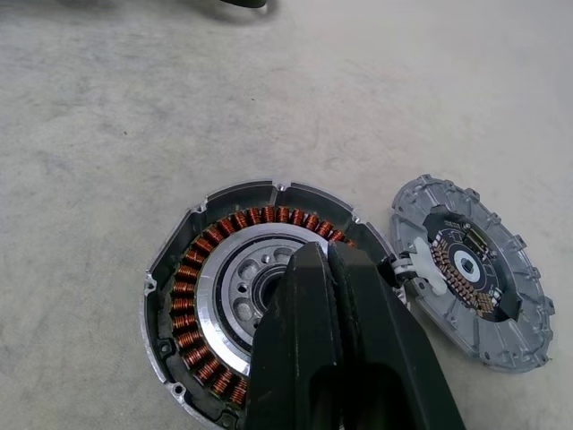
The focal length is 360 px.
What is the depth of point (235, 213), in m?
0.140
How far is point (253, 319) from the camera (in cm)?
12.1
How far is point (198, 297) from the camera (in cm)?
12.0
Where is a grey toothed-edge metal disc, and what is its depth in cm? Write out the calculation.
Position in the image: (494, 309)
Edges: (395, 196), (547, 350)
Size in pixels = sqrt((547 - 395)^2 + (350 - 196)^2) = 216 px
Actual size: about 8.8 cm
Distance = focal length * actual size / size in pixels = 360 * 8.8 / 216 = 14.7 cm
